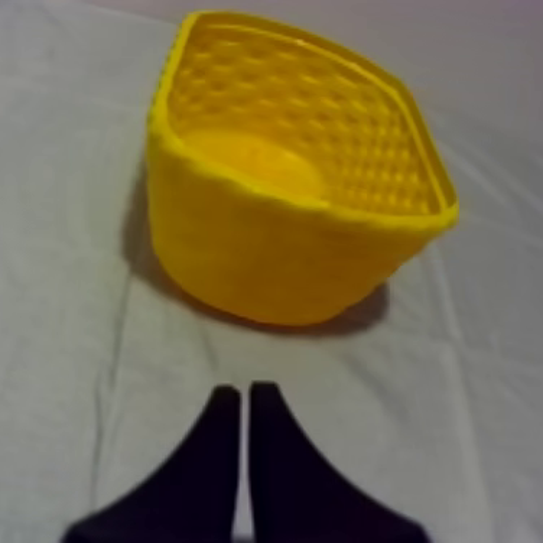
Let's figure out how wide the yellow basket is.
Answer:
Probably around 15.2 cm.
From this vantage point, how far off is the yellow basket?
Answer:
Maybe 26.8 cm.
